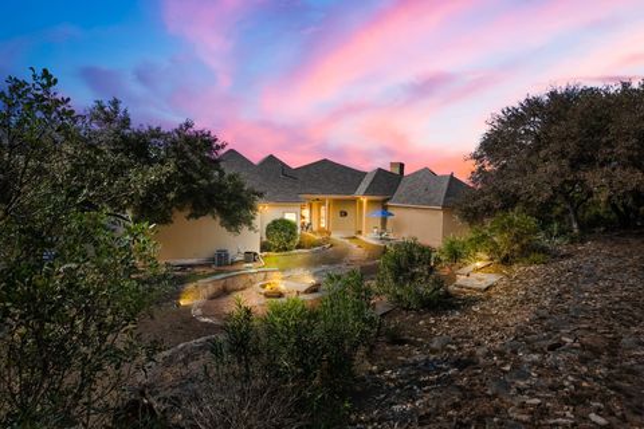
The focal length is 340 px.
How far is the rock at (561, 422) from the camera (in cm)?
285.8
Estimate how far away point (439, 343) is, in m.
5.168
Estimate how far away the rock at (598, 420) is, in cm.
282.1
